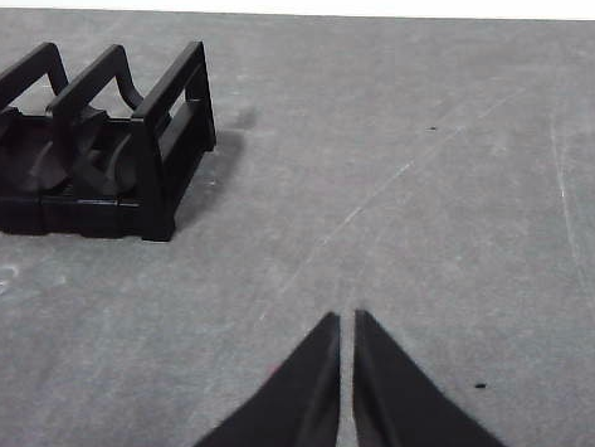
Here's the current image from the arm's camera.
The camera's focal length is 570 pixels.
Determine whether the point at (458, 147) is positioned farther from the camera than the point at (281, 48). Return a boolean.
False

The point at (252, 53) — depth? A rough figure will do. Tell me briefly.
58 cm or so.

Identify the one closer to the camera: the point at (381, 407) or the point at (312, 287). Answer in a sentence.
The nearer one is the point at (381, 407).

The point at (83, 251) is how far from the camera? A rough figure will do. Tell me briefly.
Approximately 33 cm.

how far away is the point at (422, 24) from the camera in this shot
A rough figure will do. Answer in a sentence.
It's roughly 64 cm from the lens.

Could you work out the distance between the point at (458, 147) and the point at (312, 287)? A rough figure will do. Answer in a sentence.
The distance is about 18 cm.

